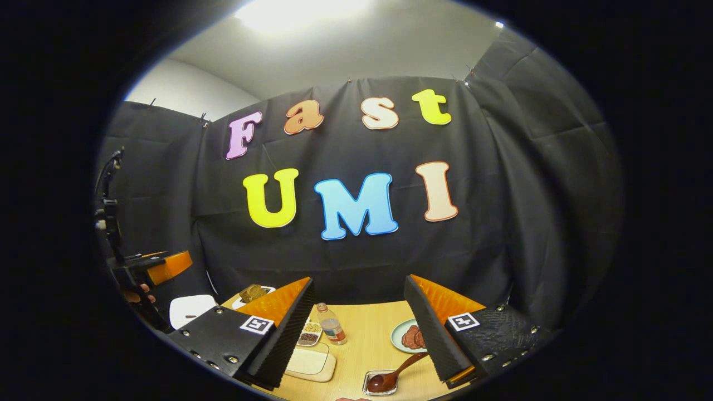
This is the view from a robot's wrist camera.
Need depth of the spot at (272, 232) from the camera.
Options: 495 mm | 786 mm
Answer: 786 mm
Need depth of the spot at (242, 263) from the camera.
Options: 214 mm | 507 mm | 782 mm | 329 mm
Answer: 782 mm
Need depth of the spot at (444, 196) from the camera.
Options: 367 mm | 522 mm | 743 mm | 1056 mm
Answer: 743 mm
